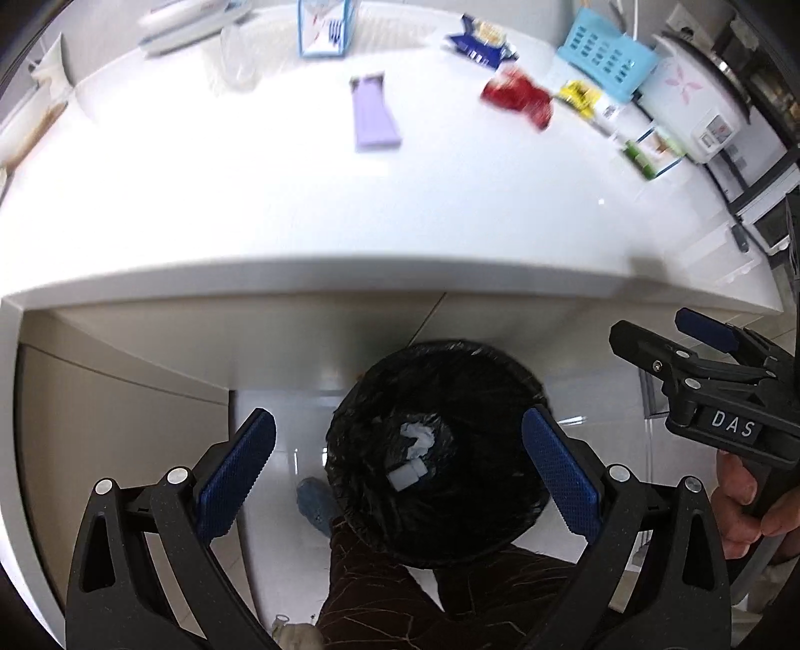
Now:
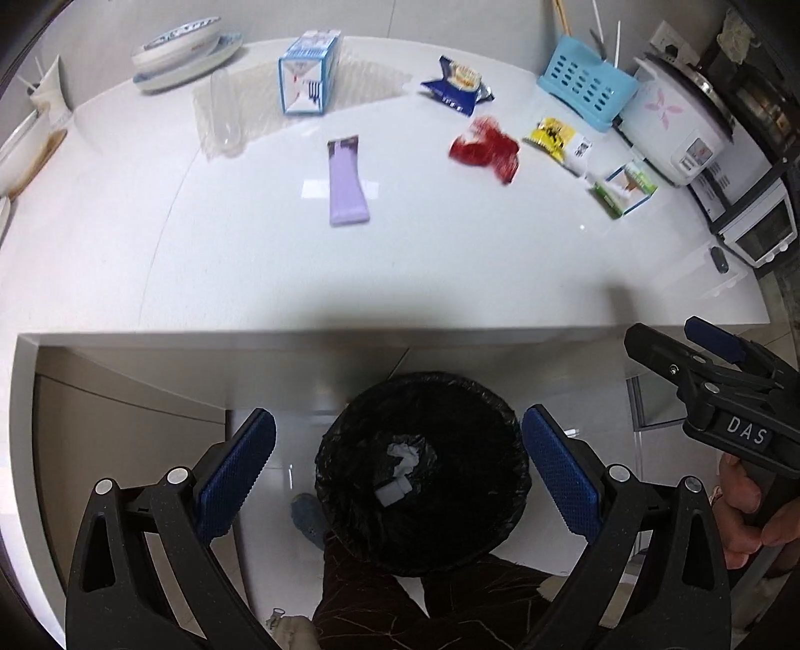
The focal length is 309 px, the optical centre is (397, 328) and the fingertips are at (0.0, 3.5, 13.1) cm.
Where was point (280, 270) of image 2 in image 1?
[298, 193]
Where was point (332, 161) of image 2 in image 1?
[356, 93]
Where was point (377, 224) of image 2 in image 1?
[410, 151]
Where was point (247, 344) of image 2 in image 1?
[257, 285]
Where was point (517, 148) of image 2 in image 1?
[549, 99]
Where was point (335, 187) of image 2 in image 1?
[361, 116]
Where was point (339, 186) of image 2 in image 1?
[365, 114]
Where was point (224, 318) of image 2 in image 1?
[232, 249]
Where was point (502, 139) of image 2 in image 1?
[534, 89]
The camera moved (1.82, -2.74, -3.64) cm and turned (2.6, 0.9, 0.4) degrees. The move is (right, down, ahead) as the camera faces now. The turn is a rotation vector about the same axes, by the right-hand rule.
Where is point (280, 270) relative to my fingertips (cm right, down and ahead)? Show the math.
Same point in image 1: (298, 193)
Lens distortion: too large to triangulate
Depth ≈ 18.1 cm
Right of the camera ≈ -7.3 cm
Down from the camera ≈ -3.6 cm
From the fingertips = (right, down, depth) − fingertips = (-7.3, -3.6, 18.1) − (0.0, 3.5, 13.1) = (-7.3, -7.1, 5.0) cm
Is that point where the fingertips would close? no
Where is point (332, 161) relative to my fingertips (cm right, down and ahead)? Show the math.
Same point in image 1: (356, 93)
Lens distortion: too large to triangulate
Depth ≈ 21.9 cm
Right of the camera ≈ -5.3 cm
Down from the camera ≈ -13.5 cm
From the fingertips = (right, down, depth) − fingertips = (-5.3, -13.5, 21.9) − (0.0, 3.5, 13.1) = (-5.3, -17.0, 8.8) cm
Is that point where the fingertips would close? no
